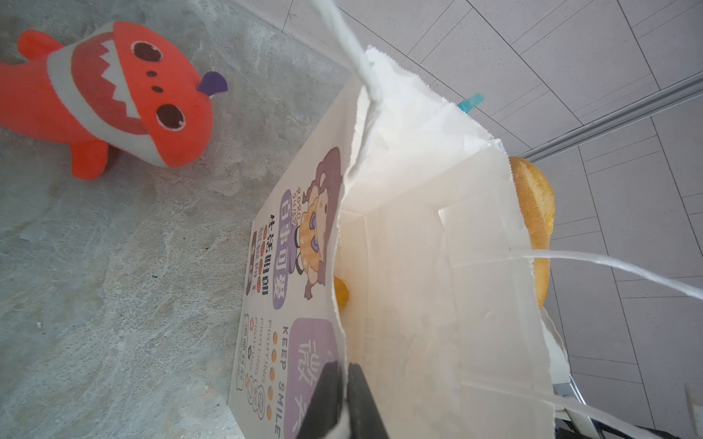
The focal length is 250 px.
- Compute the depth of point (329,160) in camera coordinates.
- 116 mm
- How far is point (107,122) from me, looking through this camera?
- 219 mm
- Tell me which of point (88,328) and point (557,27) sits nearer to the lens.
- point (88,328)
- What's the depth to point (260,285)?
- 216 mm
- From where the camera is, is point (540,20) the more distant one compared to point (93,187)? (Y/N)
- Y
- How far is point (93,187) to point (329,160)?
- 294 mm
